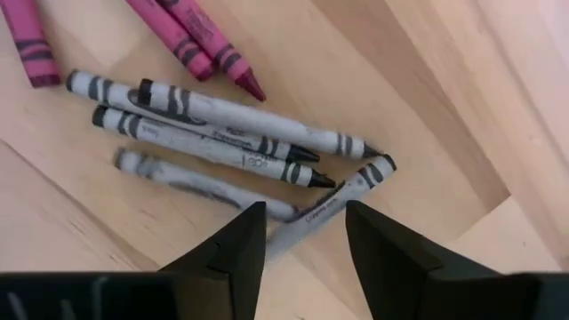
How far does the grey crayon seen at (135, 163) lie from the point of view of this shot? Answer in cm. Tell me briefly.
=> I'd estimate 10.3 cm.
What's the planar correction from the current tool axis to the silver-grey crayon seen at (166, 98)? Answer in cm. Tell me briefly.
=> The move is 5.0 cm left and 4.1 cm up.
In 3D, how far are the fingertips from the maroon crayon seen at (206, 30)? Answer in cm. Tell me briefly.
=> About 7.3 cm from the maroon crayon seen at (206, 30).
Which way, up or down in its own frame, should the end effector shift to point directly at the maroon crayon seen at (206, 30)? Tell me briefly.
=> The gripper should go up.
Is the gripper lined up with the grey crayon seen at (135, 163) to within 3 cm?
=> no
